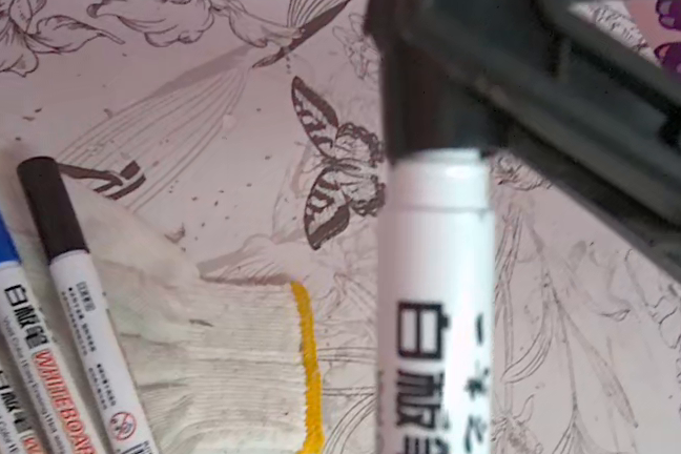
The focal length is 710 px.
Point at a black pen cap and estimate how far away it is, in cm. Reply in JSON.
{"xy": [44, 187], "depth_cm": 24.3}
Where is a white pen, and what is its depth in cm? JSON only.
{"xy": [121, 410], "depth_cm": 23.3}
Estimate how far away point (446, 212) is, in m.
0.076
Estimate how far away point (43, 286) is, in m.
0.246
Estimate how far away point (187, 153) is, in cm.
30.9
